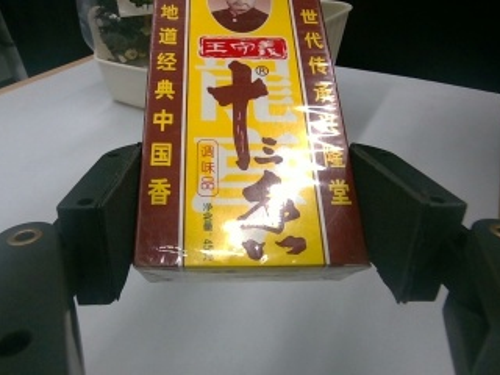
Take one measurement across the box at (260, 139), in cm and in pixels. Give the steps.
True span ~ 5.3 cm
Edges: (145, 140), (346, 139)
Apparent span = sqrt((346 - 145)**2 + (140 - 139)**2) = 201 px
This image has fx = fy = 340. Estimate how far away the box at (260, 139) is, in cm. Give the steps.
Depth = focal length * true span / apparent span = 340 * 5.3 / 201 = 9.0 cm
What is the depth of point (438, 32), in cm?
57.3
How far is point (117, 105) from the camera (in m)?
0.376
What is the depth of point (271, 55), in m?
0.100
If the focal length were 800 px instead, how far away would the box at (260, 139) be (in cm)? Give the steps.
Depth = focal length * true span / apparent span = 800 * 5.3 / 201 = 21.1 cm
